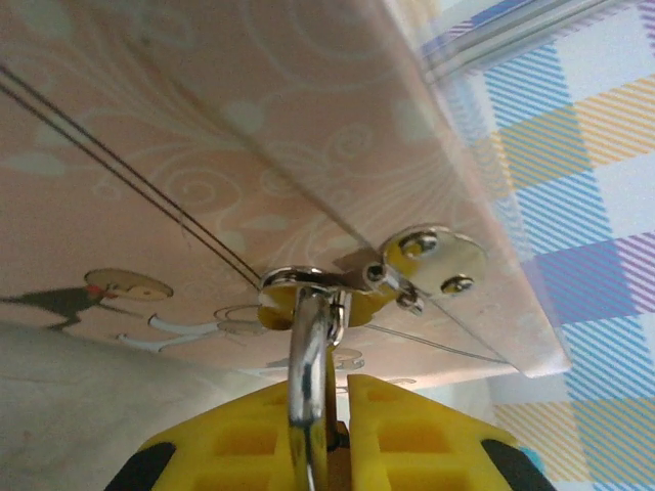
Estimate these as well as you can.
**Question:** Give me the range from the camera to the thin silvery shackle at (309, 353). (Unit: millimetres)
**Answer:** around 58 millimeters

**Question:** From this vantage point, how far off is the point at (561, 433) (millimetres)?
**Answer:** around 470 millimeters

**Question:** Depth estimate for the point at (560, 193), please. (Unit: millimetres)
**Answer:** around 494 millimeters

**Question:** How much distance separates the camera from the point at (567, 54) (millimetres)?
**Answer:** around 503 millimeters

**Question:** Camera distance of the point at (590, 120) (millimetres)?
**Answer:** around 485 millimeters

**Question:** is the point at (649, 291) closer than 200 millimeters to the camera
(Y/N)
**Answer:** N

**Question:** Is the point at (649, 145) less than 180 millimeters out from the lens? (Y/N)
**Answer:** N

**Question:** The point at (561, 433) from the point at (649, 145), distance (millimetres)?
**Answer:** around 348 millimeters

